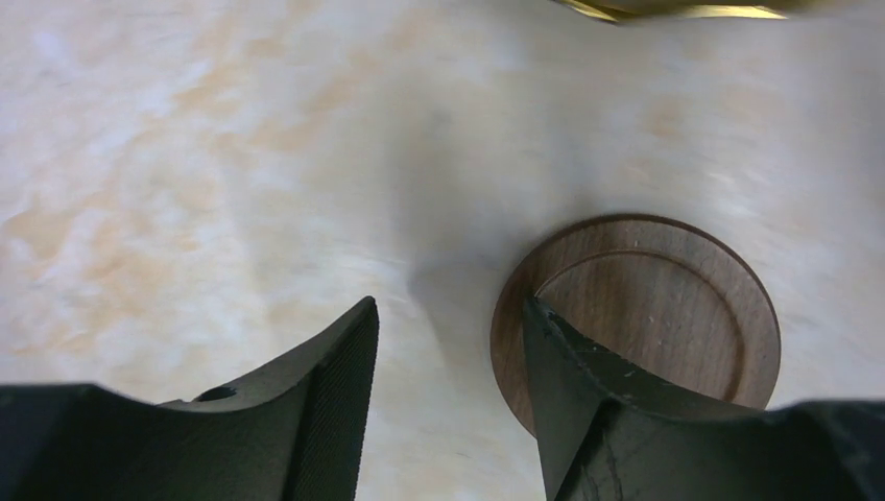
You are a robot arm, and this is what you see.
How far is the brown coaster at <649, 286> from my fingertips? Answer: The gap is 6.5 centimeters.
